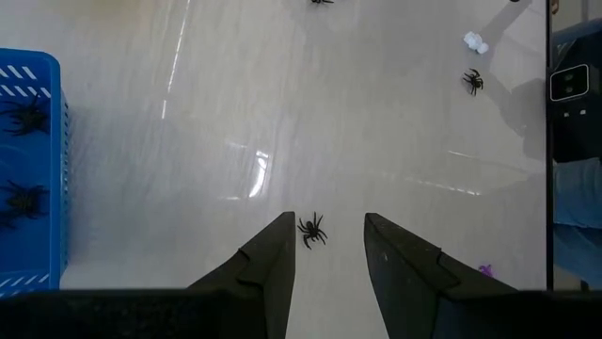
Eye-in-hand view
Moving straight along its axis, the tool tip reaches the level of the black spider near <473, 79> after 31.2 cm.
Moving straight along its axis, the tool tip reaches the level of the blue basket near <32, 152> after 11.4 cm.
To line the gripper up with the black spider near <473, 79>, it needs to move 20.8 cm right.
The side offset from the fingertips to the blue basket near <32, 152> works out to 20.8 cm left.
